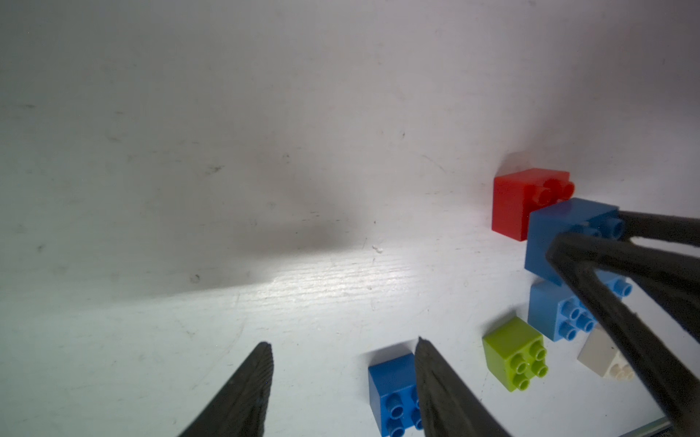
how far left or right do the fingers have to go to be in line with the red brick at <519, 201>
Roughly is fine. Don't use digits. Right by four inches.
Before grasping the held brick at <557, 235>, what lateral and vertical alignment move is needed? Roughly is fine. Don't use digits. Right by four inches, then up by one inch.
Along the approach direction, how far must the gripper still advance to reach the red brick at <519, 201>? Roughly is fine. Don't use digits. Two inches.
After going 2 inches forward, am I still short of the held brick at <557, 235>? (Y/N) N.
